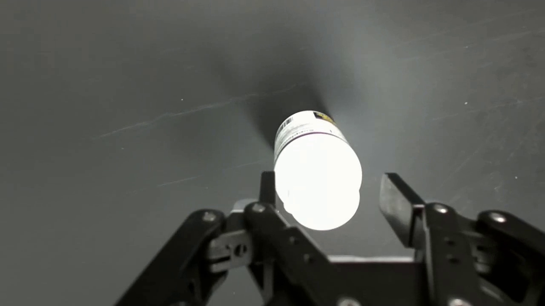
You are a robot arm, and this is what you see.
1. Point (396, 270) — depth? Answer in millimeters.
92 millimeters.
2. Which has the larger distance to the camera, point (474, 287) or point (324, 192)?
Point (324, 192).
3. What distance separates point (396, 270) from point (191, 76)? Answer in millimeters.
211 millimeters.
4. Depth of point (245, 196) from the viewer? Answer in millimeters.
290 millimeters.
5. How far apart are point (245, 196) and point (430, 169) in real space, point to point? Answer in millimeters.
168 millimeters.
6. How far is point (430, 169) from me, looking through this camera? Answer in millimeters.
278 millimeters.
